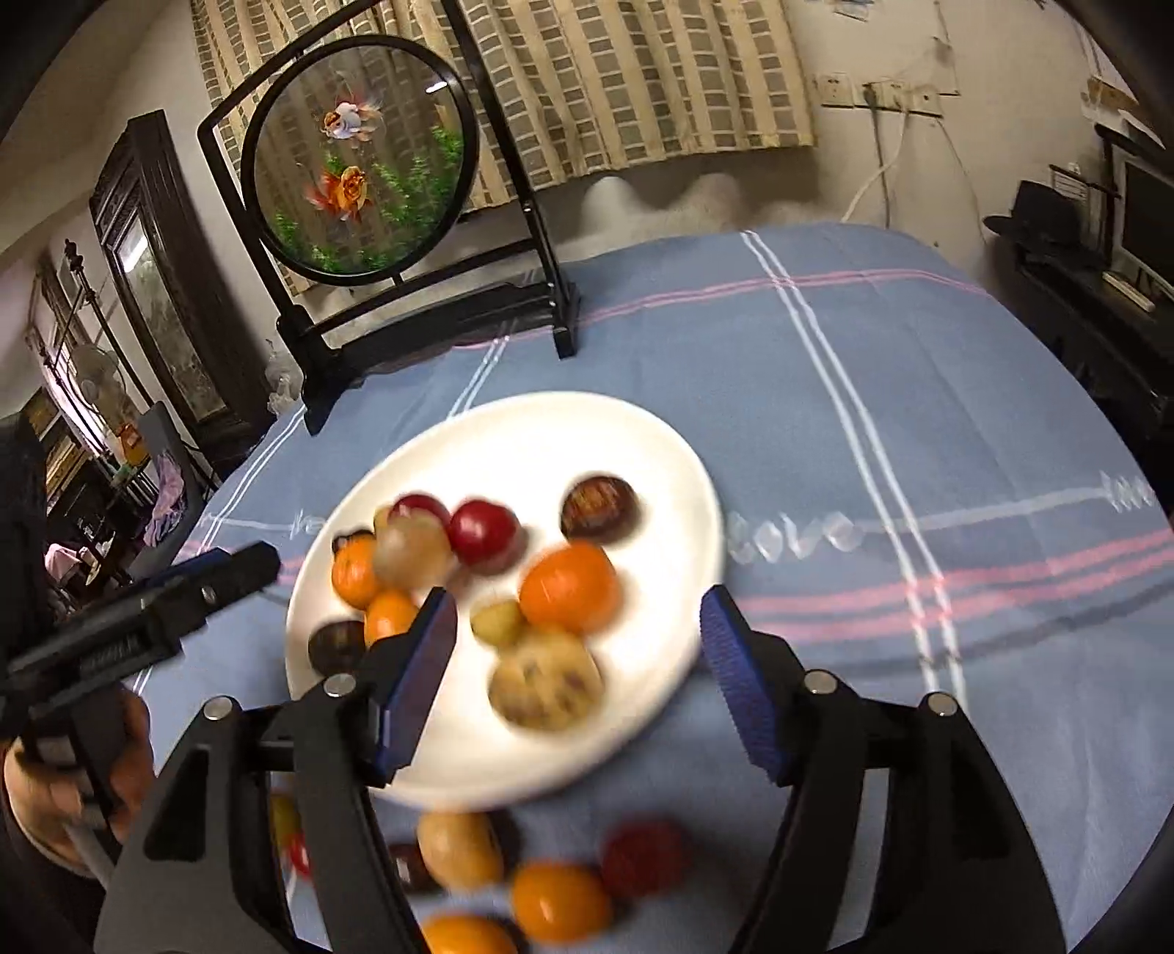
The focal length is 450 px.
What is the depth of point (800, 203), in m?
0.81
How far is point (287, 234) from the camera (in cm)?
39.2
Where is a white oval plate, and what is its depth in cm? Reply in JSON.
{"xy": [523, 448], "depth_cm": 30.2}
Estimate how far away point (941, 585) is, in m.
0.15
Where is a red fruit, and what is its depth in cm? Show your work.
Position in the image: (483, 528)
Endpoints: (482, 572), (486, 500)
Apparent span = sqrt((486 - 482)^2 + (572 - 500)^2) = 72 px
Real span ≈ 3.8 cm
Depth = focal length * real span / apparent span = 450 * 3.8 / 72 = 23.8 cm
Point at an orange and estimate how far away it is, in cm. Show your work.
Position in the image: (569, 591)
Endpoints: (522, 612), (615, 573)
Apparent span = sqrt((615 - 522)^2 + (612 - 573)^2) = 101 px
Real span ≈ 4.3 cm
Depth = focal length * real span / apparent span = 450 * 4.3 / 101 = 19.2 cm
